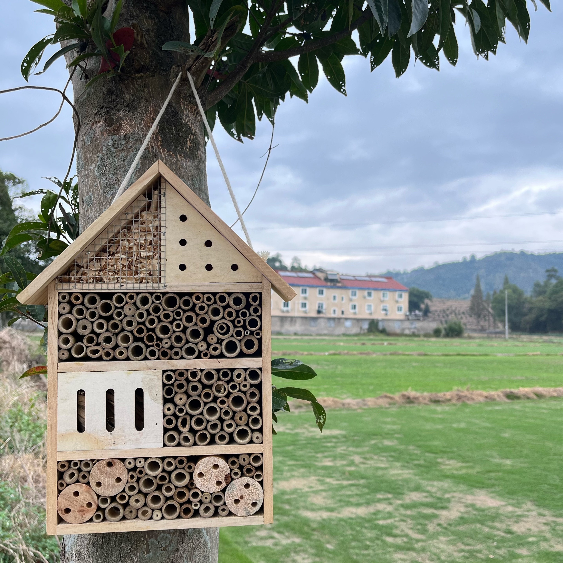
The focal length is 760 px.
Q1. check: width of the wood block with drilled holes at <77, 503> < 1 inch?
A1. no

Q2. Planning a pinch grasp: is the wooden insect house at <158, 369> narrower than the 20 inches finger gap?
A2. yes

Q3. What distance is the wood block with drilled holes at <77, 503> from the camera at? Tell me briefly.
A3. That's 31.5 inches.

